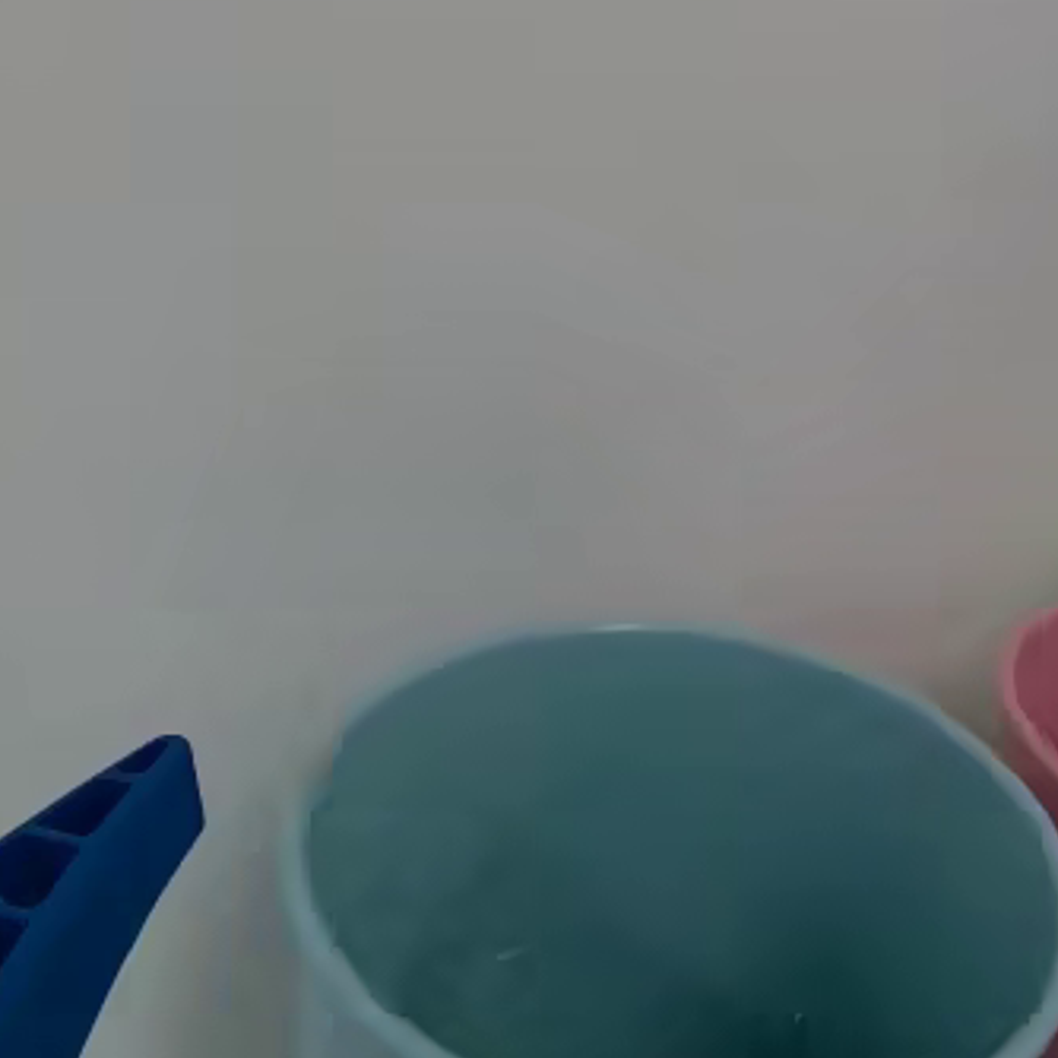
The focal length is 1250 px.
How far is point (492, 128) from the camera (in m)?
0.30
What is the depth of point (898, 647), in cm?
44.1
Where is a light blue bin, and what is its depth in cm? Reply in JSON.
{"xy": [600, 1021], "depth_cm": 37.5}
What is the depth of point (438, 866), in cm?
32.6
